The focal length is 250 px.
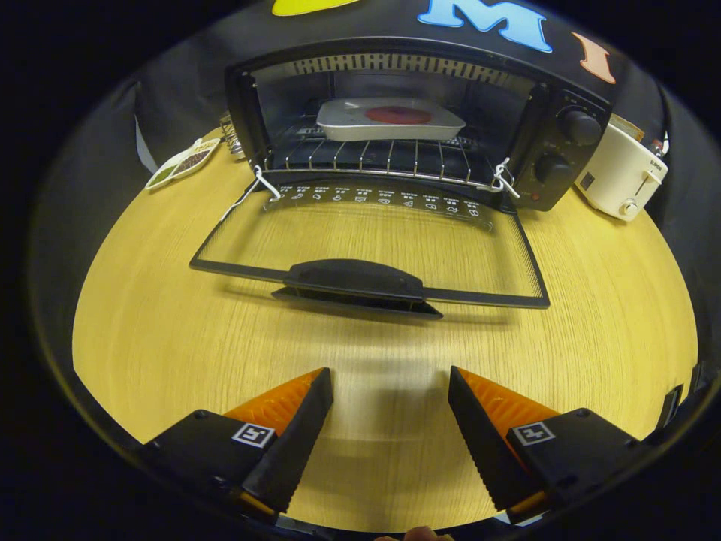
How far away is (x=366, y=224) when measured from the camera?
0.761 ft

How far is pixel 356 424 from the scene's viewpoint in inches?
5.30

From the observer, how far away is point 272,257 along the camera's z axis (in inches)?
8.47

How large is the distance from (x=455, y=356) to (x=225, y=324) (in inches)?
7.29

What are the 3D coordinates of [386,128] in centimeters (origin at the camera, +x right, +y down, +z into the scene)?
(1.8, -15.0, 18.9)

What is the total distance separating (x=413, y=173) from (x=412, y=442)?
0.245m

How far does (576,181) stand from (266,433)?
0.499 meters

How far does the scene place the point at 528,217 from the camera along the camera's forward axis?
24.0 centimetres

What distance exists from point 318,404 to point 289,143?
285mm

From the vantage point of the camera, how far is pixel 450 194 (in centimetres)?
20.2

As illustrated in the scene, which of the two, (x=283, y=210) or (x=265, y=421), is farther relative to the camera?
(x=283, y=210)

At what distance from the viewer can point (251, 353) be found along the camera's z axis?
0.547 feet

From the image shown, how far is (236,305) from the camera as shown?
0.626ft

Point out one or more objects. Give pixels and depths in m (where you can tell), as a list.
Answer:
- white tray (390, 119)
- cream toaster (619, 176)
- wire rack (372, 159)
- oven (553, 143): 0.138 m
- table (155, 330)
- small leaf-shaped dish (182, 164)

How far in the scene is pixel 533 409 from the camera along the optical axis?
0.239ft

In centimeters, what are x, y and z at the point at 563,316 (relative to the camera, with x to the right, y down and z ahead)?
(18.3, 4.7, 16.5)

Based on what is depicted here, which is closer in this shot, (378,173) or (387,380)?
(387,380)

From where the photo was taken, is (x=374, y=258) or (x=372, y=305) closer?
(x=372, y=305)
